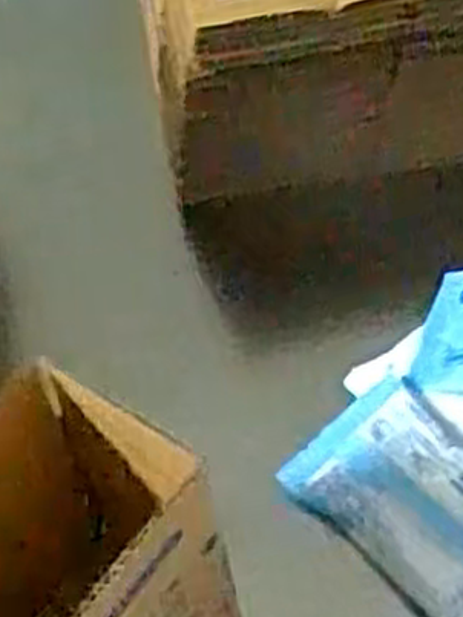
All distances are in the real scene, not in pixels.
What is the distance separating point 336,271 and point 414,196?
0.352 ft

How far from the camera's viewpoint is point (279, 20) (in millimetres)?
742

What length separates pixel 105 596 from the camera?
458 millimetres

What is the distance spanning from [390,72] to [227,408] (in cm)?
40.0

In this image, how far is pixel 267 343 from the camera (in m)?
1.063

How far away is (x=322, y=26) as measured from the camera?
0.754m

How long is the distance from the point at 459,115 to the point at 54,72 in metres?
0.346

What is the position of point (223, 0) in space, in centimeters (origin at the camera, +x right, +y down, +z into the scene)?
(-0.5, -19.4, 73.8)

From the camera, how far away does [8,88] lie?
3.314 feet

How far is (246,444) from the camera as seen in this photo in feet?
3.614

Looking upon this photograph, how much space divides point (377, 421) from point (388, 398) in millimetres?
21

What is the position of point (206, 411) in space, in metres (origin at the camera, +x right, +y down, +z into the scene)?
(-0.023, 0.094, 1.103)

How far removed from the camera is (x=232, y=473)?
3.622ft

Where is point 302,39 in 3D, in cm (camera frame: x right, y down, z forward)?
(4.7, -17.6, 76.5)

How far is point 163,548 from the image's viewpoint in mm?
477

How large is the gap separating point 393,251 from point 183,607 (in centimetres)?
51.1

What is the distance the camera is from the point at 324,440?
0.685 meters
